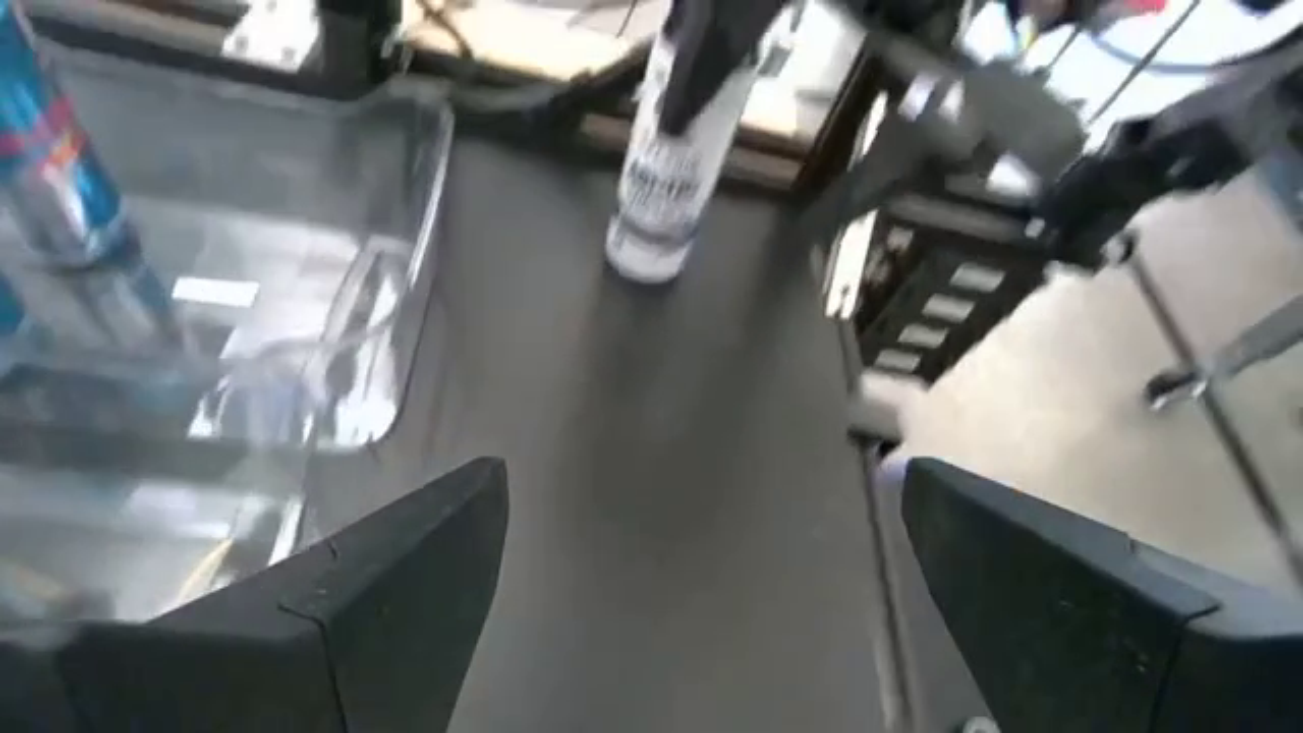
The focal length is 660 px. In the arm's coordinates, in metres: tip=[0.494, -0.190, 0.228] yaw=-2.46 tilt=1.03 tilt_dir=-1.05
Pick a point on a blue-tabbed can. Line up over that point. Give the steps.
Blue-tabbed can: pixel (62, 200)
Where the gripper would land: (550, 727)
Gap right in the image ≈ -0.263 m
Gap up in the image ≈ 0.206 m
Image right, in the arm's axes = (cos(yaw), sin(yaw)) = (cos(-2.46), sin(-2.46)) = (-0.777, -0.630)
Image up, in the arm's axes = (-sin(yaw), cos(yaw)) = (0.630, -0.777)
Move = gap right * image right + gap up * image up = -0.263 * (-0.777, -0.630) + 0.206 * (0.630, -0.777) = (0.334, 0.006) m
New position = tip + move = (0.494, -0.190) + (0.334, 0.006) = (0.828, -0.184) m
Length of the move = sqrt(0.334^2 + 0.006^2) = 0.334 m
Lined up before moving (within 0.02 m)? 0.334 >= 0.02, so no
